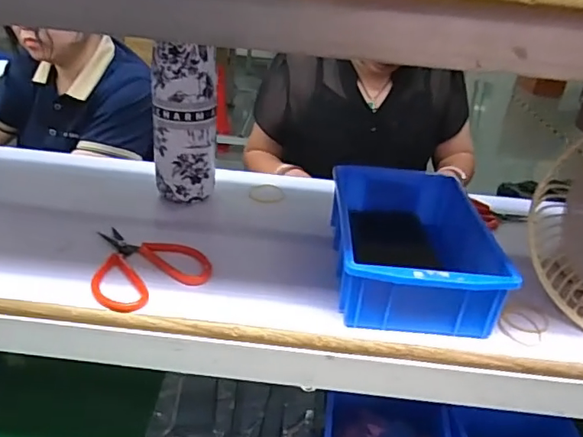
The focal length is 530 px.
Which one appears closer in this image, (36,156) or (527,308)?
(527,308)

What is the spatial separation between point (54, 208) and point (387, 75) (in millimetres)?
656

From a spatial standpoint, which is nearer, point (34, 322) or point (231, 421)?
point (34, 322)

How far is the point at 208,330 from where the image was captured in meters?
0.422

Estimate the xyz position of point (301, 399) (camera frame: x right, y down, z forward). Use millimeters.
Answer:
(12, 211, 620)

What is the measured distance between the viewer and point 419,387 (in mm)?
454

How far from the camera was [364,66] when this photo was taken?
103.8 centimetres

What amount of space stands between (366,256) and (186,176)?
20.8 cm

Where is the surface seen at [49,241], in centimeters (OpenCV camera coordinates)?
(-35.9, 3.5, 78.1)

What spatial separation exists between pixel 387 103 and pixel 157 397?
2.310 ft

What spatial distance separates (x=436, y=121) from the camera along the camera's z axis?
1.118m

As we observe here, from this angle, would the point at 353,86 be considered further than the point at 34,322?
Yes

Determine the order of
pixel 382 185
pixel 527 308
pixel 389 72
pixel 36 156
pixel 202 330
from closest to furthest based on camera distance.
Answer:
pixel 202 330, pixel 527 308, pixel 382 185, pixel 36 156, pixel 389 72

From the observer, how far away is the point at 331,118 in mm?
1072

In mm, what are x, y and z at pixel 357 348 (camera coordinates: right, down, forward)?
(53, 103, 421)

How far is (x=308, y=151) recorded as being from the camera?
1088mm

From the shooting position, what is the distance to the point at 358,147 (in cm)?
107.2

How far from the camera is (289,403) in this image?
2.023ft

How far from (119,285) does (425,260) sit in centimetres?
28.6

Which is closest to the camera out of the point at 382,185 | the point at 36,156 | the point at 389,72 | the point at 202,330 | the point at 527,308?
the point at 202,330

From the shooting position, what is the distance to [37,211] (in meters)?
0.762

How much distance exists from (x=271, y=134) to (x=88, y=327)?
0.733 m

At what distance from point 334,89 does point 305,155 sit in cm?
14.4
